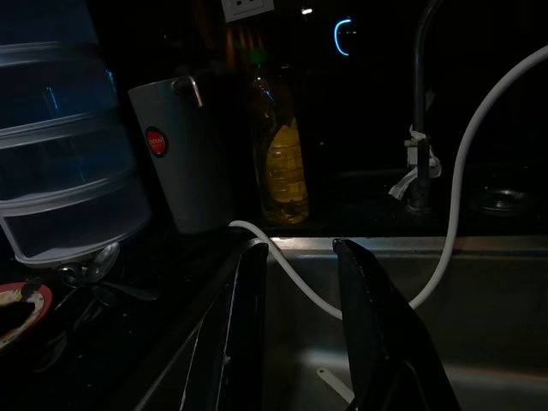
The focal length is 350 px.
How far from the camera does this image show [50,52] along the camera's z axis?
0.450 metres

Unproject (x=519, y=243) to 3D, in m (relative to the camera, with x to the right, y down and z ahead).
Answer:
(0.289, 0.050, 0.405)

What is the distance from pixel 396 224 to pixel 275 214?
179mm

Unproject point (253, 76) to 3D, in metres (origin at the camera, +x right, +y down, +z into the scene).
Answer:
(-0.028, -0.168, 0.466)

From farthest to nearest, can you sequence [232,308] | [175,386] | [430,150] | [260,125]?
[260,125], [430,150], [175,386], [232,308]

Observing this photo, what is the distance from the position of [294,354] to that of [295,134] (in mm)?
322

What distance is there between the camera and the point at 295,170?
50.2 centimetres

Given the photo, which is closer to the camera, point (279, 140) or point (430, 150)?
point (430, 150)

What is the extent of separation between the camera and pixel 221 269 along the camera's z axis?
45.7 cm

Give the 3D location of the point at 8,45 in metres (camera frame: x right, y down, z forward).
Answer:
(-0.330, -0.192, 0.426)

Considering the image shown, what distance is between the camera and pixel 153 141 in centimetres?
48.8

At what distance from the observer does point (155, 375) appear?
0.318 m

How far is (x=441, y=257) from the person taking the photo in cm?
42.2

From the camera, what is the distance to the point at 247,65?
0.477 m

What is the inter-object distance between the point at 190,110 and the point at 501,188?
0.433 m

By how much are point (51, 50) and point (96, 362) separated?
0.395 metres

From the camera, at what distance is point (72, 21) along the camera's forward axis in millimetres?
528

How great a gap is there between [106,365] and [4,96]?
0.414 m

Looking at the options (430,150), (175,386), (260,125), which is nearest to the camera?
(175,386)

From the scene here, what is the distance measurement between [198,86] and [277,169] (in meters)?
0.179

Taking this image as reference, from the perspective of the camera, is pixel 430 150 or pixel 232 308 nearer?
pixel 232 308

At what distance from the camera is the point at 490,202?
1.473 ft

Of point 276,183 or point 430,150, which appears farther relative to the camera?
point 276,183
